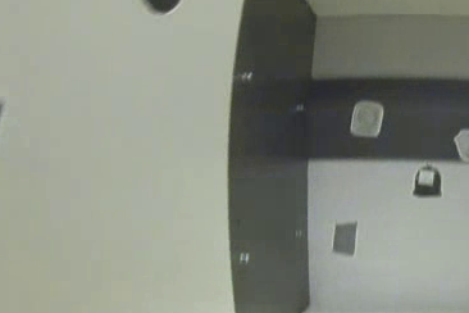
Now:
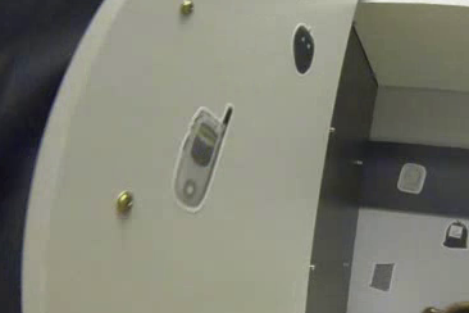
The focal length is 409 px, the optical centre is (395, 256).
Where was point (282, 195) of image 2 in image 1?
[165, 179]
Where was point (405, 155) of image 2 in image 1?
[357, 93]
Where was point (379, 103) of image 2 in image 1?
[320, 35]
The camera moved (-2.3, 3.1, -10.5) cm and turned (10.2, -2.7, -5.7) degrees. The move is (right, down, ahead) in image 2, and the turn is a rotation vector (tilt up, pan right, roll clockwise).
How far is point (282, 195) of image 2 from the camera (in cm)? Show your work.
Same point in image 1: (165, 179)
Lens distortion: too large to triangulate
Depth by eye: about 30.8 cm
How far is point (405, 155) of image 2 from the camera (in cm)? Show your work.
Same point in image 1: (357, 93)
Lens distortion: too large to triangulate
Depth by eye: about 68.2 cm
